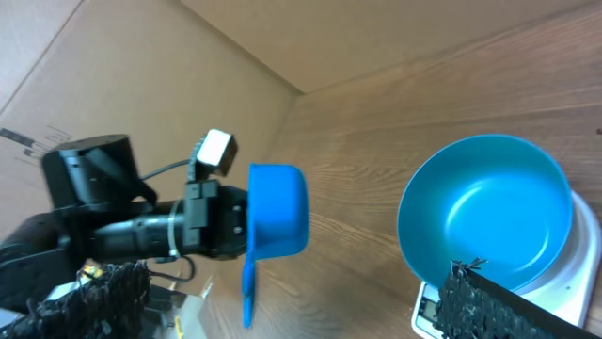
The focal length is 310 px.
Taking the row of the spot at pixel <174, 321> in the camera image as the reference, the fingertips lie above it.
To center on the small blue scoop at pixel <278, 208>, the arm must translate left.
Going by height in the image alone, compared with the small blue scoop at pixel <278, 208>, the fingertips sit lower.
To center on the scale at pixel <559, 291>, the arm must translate right.
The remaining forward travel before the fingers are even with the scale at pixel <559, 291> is 0.136 m.
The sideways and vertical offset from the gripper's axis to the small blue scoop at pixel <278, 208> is 0.016 m left and 0.058 m down.
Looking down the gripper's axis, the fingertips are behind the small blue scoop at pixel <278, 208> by 0.135 m.
